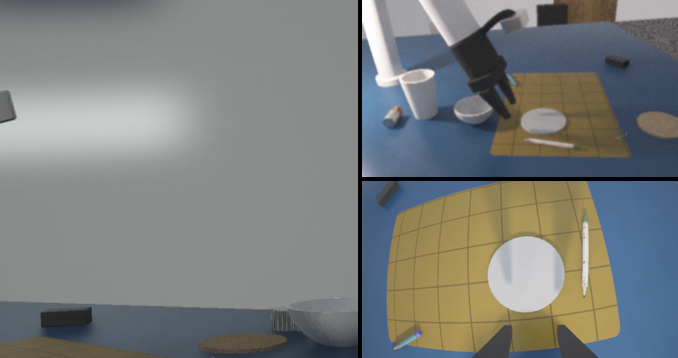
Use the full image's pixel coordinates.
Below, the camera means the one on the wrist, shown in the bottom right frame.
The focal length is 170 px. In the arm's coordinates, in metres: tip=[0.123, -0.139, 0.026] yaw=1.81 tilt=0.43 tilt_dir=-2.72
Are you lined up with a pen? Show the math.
Pen: pixel (585, 255)
Going straight down, the gripper lands at: (536, 326)
Gap right in the picture ≈ 0.062 m
Gap up in the picture ≈ 0.087 m
Picture right, in the arm's axes = (cos(yaw), sin(yaw)) = (cos(1.81), sin(1.81)) = (-0.237, 0.972)
Picture up, in the arm's axes = (-sin(yaw), cos(yaw)) = (-0.972, -0.237)
Move = gap right · picture right + gap up · picture up = 0.062 · (-0.237, 0.972) + 0.087 · (-0.972, -0.237) = (-0.099, 0.040) m
Target = tip + move = (0.123, -0.139) + (-0.099, 0.040) = (0.024, -0.099) m
Length of the move = √((-0.099)² + 0.040²) = 0.107 m
Lined up (within 0.02 m)? 0.107 ≥ 0.02, so no
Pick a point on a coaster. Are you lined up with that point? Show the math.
Coaster: pixel (526, 274)
Going straight down, the gripper lands at: (536, 326)
Gap right in the picture ≈ -0.012 m
Gap up in the picture ≈ 0.065 m
Picture right, in the arm's axes = (cos(yaw), sin(yaw)) = (cos(1.81), sin(1.81)) = (-0.237, 0.972)
Picture up, in the arm's axes = (-sin(yaw), cos(yaw)) = (-0.972, -0.237)
Move = gap right · picture right + gap up · picture up = -0.012 · (-0.237, 0.972) + 0.065 · (-0.972, -0.237) = (-0.060, -0.027) m
Target = tip + move = (0.123, -0.139) + (-0.060, -0.027) = (0.063, -0.166) m
Length of the move = √((-0.060)² + (-0.027)²) = 0.066 m
Lined up (within 0.02 m)? 0.066 ≥ 0.02, so no
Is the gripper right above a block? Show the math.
Block: pixel (387, 192)
Going straight down, the gripper lands at: (536, 326)
Gap right in the picture ≈ -0.343 m
Gap up in the picture ≈ 0.251 m
Picture right, in the arm's axes = (cos(yaw), sin(yaw)) = (cos(1.81), sin(1.81)) = (-0.237, 0.972)
Picture up, in the arm's axes = (-sin(yaw), cos(yaw)) = (-0.972, -0.237)
Move = gap right · picture right + gap up · picture up = -0.343 · (-0.237, 0.972) + 0.251 · (-0.972, -0.237) = (-0.163, -0.393) m
Target = tip + move = (0.123, -0.139) + (-0.163, -0.393) = (-0.040, -0.532) m
Length of the move = √((-0.163)² + (-0.393)²) = 0.425 m
Lined up (within 0.02 m)? 0.425 ≥ 0.02, so no
